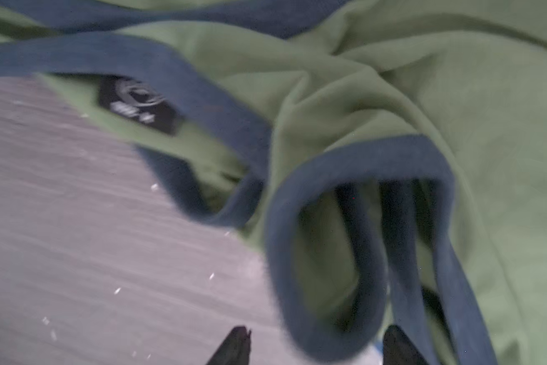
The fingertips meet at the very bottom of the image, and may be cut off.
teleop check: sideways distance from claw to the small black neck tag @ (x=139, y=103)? Left 2.8 inches.
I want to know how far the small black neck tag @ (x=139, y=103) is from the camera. Roughly 4.8 inches.
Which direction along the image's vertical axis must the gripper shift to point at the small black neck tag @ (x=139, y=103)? Up.
